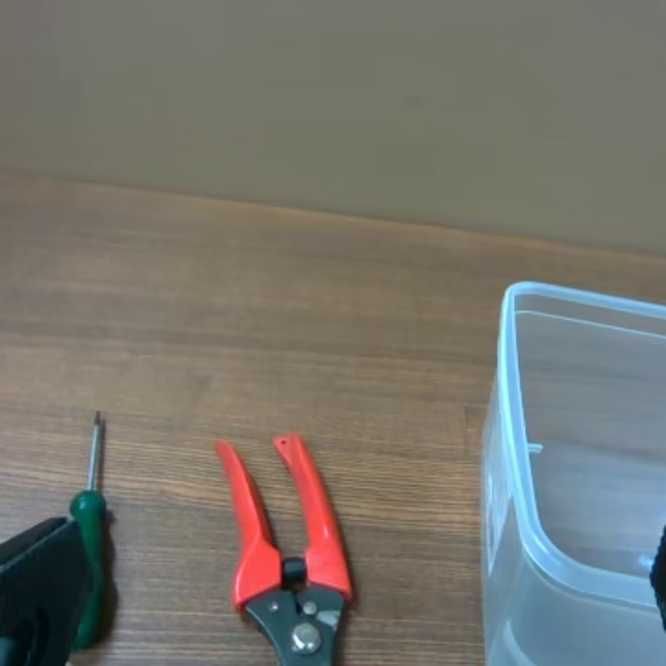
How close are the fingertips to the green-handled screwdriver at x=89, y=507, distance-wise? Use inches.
9.0 in.
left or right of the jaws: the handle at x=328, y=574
Left.
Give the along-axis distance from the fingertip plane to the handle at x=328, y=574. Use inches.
4.6 in.
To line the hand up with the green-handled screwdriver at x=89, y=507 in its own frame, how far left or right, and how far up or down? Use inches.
Left 5.2 in; down 4.7 in.
